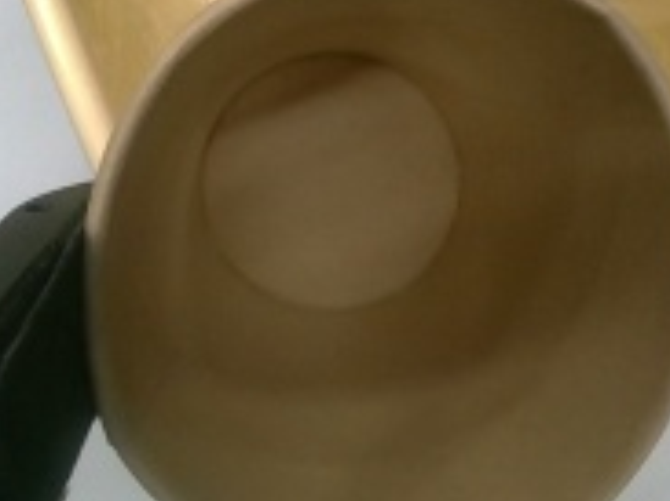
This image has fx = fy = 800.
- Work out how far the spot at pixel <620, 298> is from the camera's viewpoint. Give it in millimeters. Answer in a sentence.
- It's about 105 millimetres away.
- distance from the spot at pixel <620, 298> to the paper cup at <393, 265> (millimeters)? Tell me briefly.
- Approximately 66 millimetres.
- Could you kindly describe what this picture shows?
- It is a close-up view into an empty, tan, cup-like container with a round base, with a dark gripper finger at the left edge.
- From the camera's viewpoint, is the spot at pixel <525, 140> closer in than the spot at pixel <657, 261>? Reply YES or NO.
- NO
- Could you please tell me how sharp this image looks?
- Somewhat blurry and soft.
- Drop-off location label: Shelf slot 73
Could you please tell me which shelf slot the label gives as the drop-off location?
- The label gives shelf slot 73.
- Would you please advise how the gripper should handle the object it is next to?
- Please grip it gently by the rim so that its wall isn't crushed or bent.
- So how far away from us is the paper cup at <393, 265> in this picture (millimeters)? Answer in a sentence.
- Its depth is about 166 millimetres.
